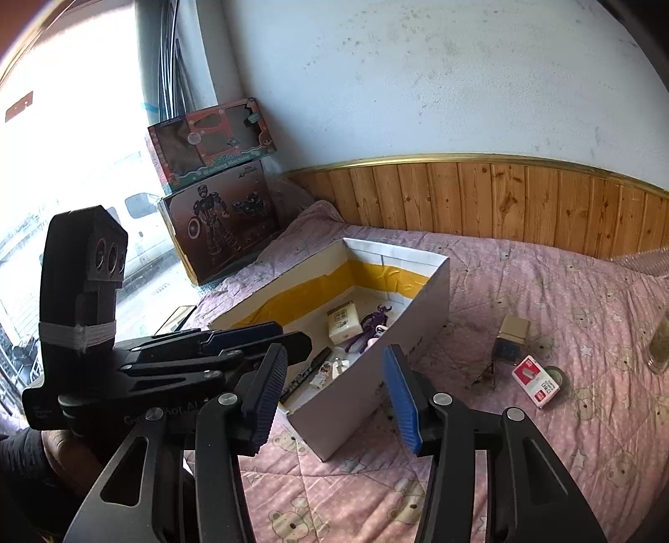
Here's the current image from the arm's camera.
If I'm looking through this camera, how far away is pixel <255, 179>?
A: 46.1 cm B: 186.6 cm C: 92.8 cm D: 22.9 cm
C
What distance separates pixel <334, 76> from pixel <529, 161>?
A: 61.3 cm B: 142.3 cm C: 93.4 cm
A
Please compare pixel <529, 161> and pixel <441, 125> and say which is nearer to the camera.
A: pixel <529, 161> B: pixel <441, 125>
A
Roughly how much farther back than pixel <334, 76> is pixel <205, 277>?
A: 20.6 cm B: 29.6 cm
A
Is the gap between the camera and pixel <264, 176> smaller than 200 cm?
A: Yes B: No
A
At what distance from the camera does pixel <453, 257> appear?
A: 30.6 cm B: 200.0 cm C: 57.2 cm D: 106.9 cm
C
